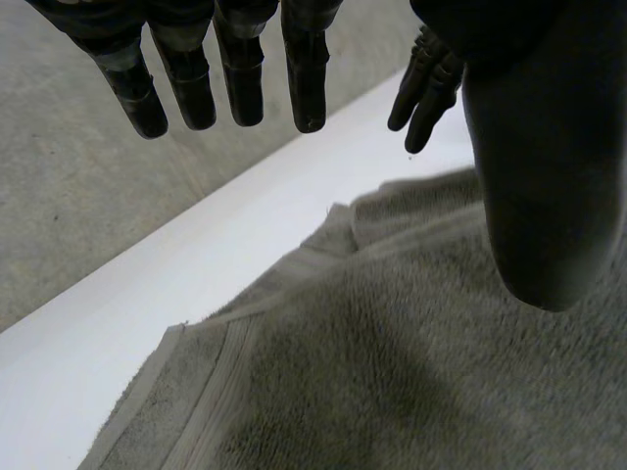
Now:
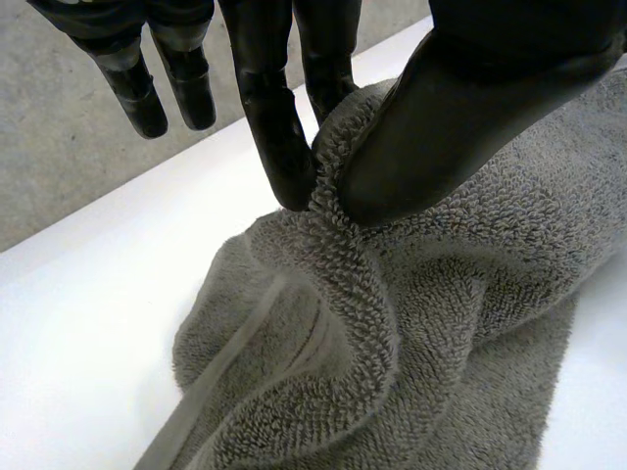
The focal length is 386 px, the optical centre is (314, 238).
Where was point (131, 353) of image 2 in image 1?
out of view
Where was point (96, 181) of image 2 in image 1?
[82, 260]
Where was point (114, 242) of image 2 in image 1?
[92, 328]
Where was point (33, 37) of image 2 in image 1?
[14, 125]
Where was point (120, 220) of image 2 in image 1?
[102, 302]
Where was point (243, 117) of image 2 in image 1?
[232, 181]
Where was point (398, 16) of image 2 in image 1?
[380, 68]
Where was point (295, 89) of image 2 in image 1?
[283, 148]
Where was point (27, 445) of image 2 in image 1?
out of view
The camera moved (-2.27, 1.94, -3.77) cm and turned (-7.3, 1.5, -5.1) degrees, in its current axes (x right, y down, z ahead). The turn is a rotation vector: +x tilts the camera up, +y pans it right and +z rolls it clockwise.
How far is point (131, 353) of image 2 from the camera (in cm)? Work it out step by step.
Match in image 1: out of view, so can't triangulate
Estimated depth ≈ 30.8 cm
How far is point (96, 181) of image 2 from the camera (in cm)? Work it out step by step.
Match in image 1: (82, 260)
Lens distortion: small
Without the rotation = (82, 260) rotated by (7.3, -1.5, 5.1) degrees = (68, 189)
Shift in x = 68 - 96 = -28 px
Pixels from centre = 68 - 314 = -246 px
Depth = (focal length * move right - pixels from centre * move ahead) / shift = (386 * (-2.27) - (-246) * (-3.77)) / (-28) = (-876.22 - 927.42) / (-28) = -1803.64 / (-28) = 64.4 cm
